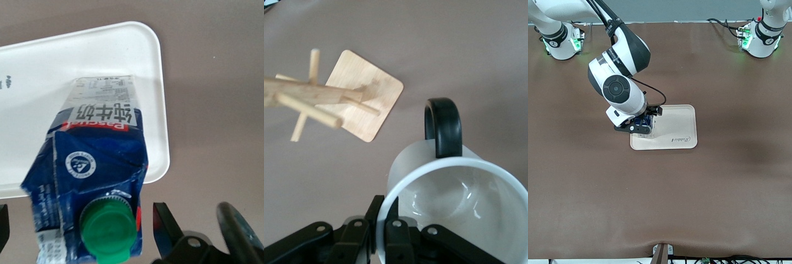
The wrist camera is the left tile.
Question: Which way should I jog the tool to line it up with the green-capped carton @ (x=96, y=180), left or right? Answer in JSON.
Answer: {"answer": "right"}

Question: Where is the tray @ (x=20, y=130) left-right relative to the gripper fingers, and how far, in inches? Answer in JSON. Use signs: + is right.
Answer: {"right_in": -3.7}

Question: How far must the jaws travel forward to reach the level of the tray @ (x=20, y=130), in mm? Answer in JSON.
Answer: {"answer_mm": 179}

